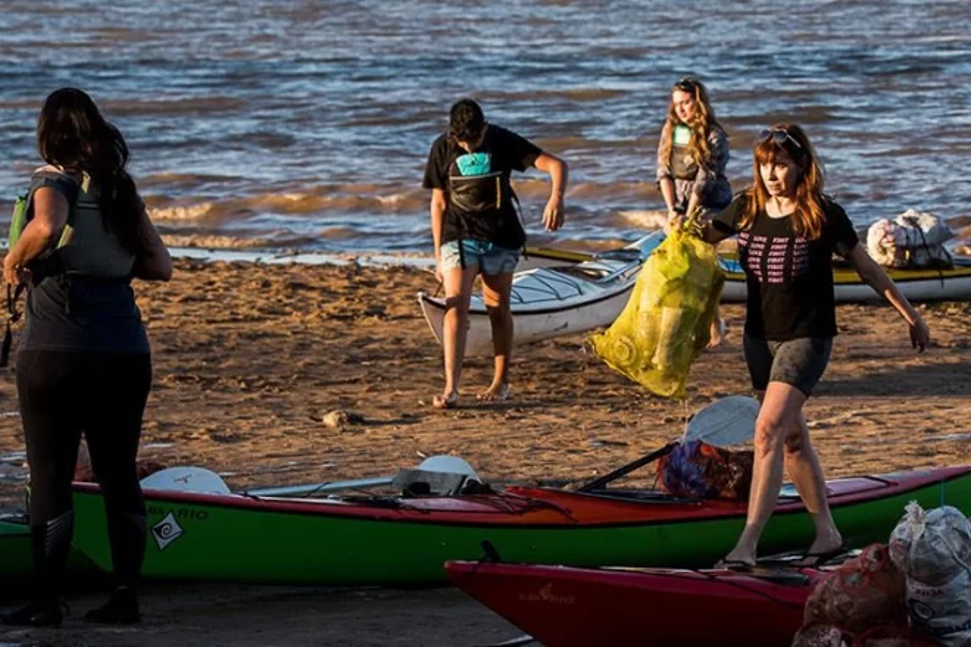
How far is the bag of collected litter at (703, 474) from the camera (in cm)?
1449.2
